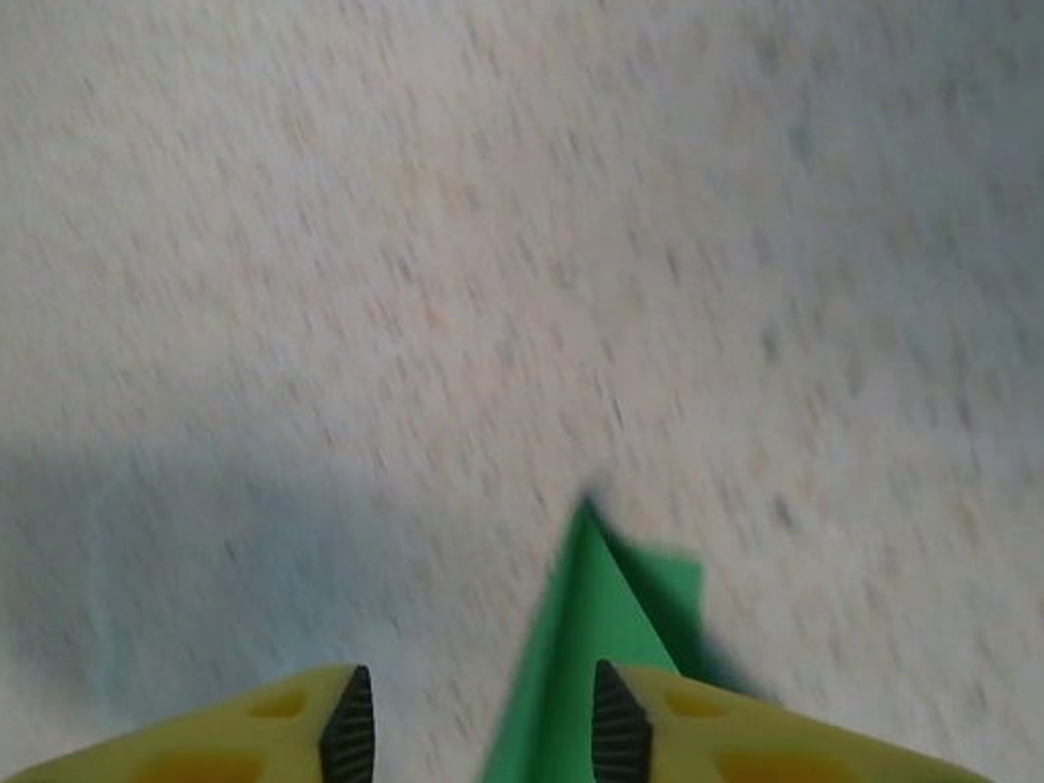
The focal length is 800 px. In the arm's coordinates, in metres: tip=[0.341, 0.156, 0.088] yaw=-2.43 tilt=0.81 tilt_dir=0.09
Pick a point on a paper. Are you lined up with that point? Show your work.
Paper: pixel (602, 604)
Spot straight below the gripper: (752, 575)
Gap right in the image ≈ -0.033 m
Gap up in the image ≈ -0.011 m
Image right, in the arm's axes = (cos(yaw), sin(yaw)) = (cos(-2.43), sin(-2.43)) = (-0.757, -0.653)
Image up, in the arm's axes = (-sin(yaw), cos(yaw)) = (0.653, -0.757)
Move = gap right * image right + gap up * image up = -0.033 * (-0.757, -0.653) + (-0.011) * (0.653, -0.757) = (0.018, 0.030) m
New position = tip + move = (0.341, 0.156) + (0.018, 0.030) = (0.359, 0.186) m
Distance to move = sqrt(0.018^2 + 0.030^2) = 0.035 m
Lined up (within 0.02 m)? 0.035 >= 0.02, so no
